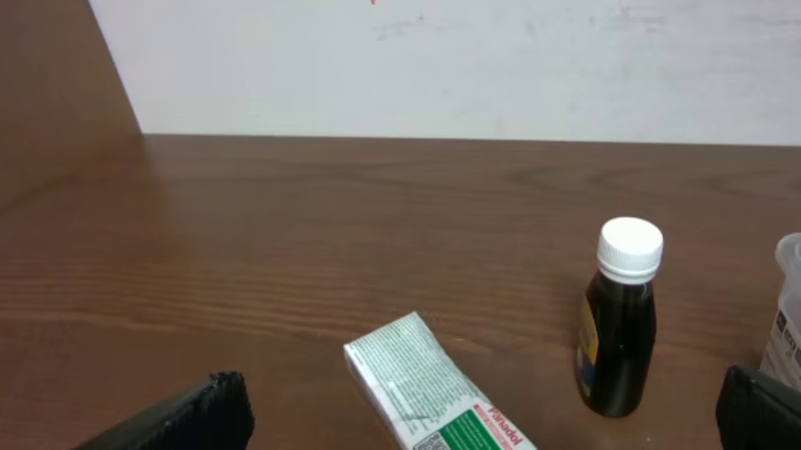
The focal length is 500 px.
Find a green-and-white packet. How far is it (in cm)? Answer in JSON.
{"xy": [436, 423], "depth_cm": 24.1}
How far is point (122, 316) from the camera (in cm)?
36.0
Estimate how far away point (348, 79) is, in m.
0.594
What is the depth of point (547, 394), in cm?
29.1
